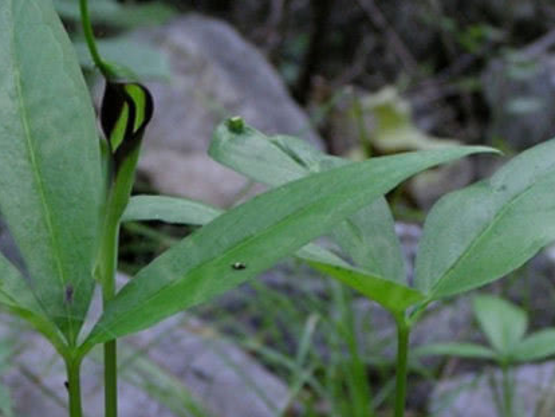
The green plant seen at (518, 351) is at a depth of 45.4 centimetres.
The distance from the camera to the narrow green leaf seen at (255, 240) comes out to 28.1 centimetres.
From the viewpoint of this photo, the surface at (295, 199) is 28.2 centimetres away.
